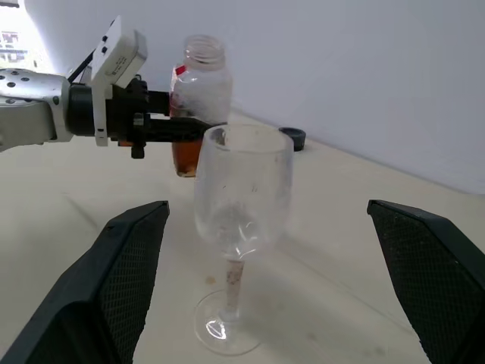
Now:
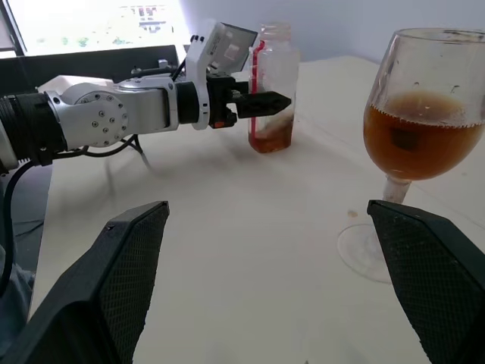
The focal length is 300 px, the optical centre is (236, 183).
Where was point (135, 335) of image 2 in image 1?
on the gripper
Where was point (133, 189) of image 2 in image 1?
out of view
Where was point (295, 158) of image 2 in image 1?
hidden
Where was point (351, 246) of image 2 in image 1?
[207, 320]
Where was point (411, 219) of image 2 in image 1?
on the gripper
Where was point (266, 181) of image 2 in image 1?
hidden
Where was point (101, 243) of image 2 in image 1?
on the gripper
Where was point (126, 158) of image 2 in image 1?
out of view
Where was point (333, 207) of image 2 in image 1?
[193, 276]
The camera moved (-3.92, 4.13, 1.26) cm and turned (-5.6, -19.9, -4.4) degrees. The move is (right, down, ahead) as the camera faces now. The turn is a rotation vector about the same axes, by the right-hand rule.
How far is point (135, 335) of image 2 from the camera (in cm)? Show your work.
Same point in image 1: it moves with the camera, so can't triangulate
Estimated depth ≈ 7.3 cm
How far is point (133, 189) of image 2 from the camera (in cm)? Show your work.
Same point in image 1: out of view, so can't triangulate
Estimated depth ≈ 32.7 cm
